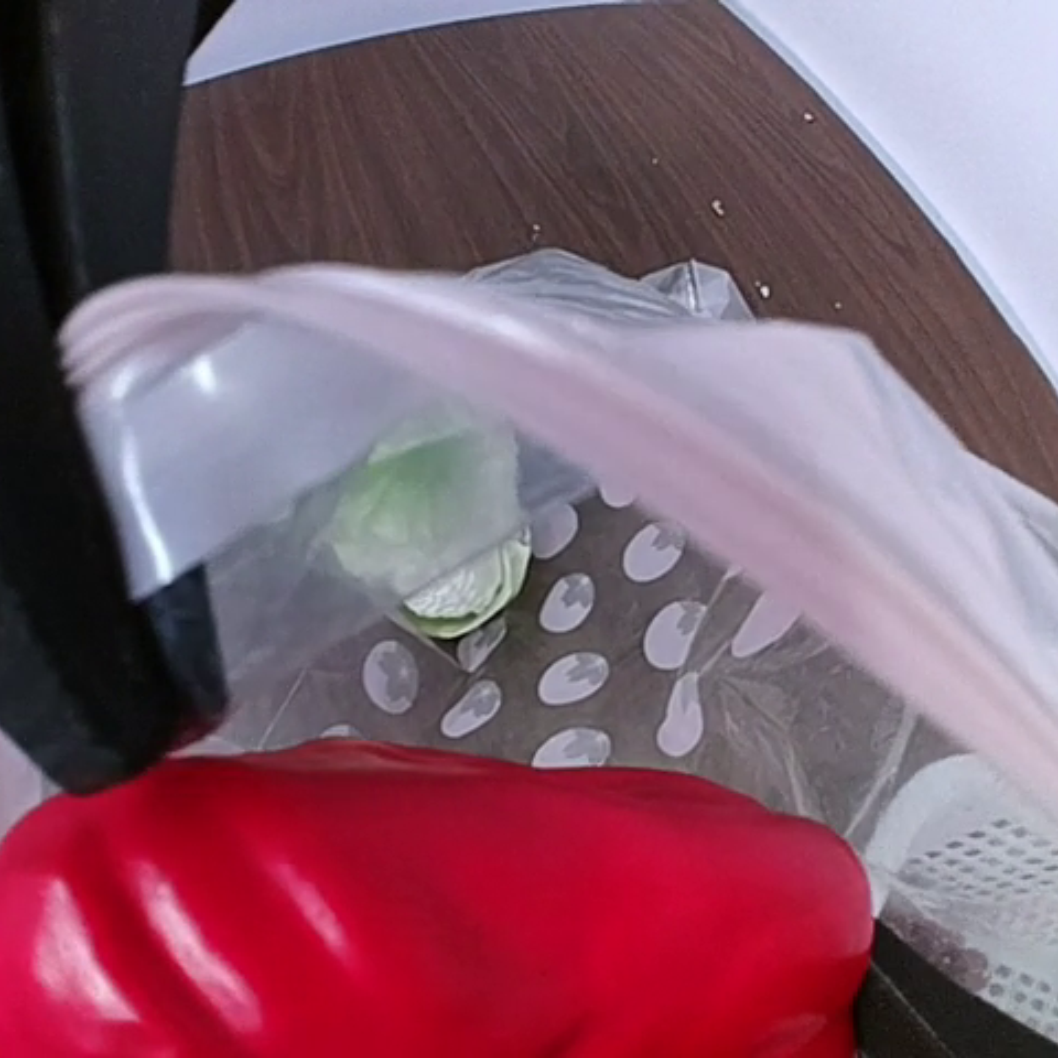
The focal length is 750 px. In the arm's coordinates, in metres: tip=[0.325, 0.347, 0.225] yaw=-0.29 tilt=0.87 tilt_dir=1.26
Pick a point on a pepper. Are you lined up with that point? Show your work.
Pepper: at (424, 904)
Where the gripper would land if it went straight down: (488, 924)
Gap right in the image ≈ -0.006 m
Gap up in the image ≈ 0.006 m
Image right, in the arm's axes = (cos(yaw), sin(yaw)) = (cos(-0.29), sin(-0.29)) = (0.958, -0.286)
Image up, in the arm's axes = (-sin(yaw), cos(yaw)) = (0.286, 0.958)
Move = gap right × image right + gap up × image up = -0.006 × (0.958, -0.286) + 0.006 × (0.286, 0.958) = (-0.004, 0.007) m
Goal = tip + move = (0.325, 0.347) + (-0.004, 0.007) = (0.321, 0.354) m
Length of the move = √((-0.004)² + 0.007²) = 0.008 m
Lined up (within 0.02 m)? 0.008 < 0.02, so yes
